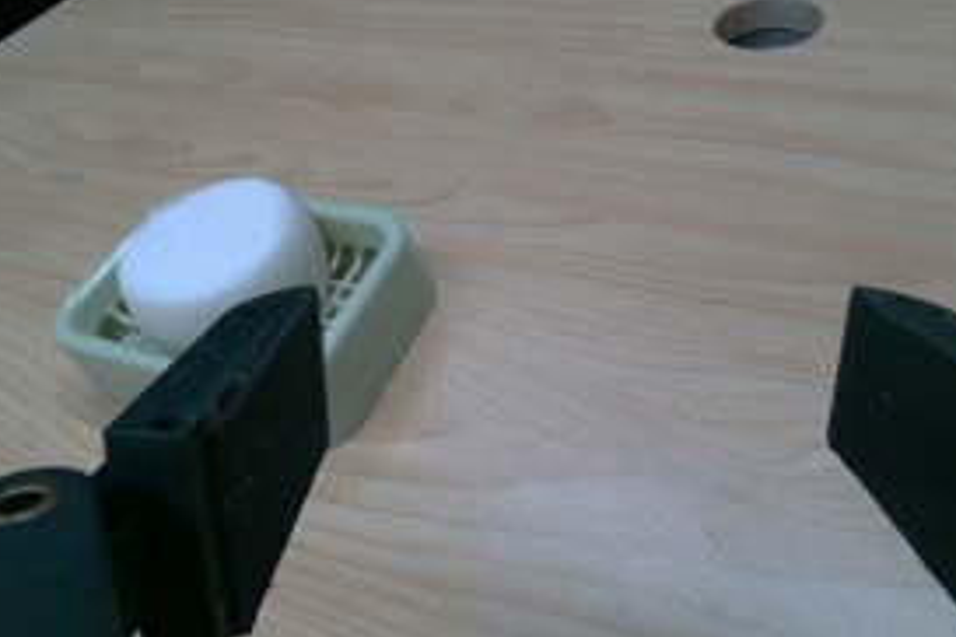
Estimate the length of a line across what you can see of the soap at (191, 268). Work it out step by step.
Real size: about 6.5 cm
Edges: (121, 297), (313, 221)
Apparent size = sqrt((313 - 121)^2 + (297 - 221)^2) = 206 px
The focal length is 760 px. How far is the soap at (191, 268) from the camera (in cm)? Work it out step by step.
Distance = focal length * real size / apparent size = 760 * 6.5 / 206 = 24.0 cm
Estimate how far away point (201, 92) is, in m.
0.436
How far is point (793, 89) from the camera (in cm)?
32.3
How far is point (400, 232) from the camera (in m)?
0.261
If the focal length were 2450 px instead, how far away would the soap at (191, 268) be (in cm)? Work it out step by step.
Distance = focal length * real size / apparent size = 2450 * 6.5 / 206 = 77.3 cm
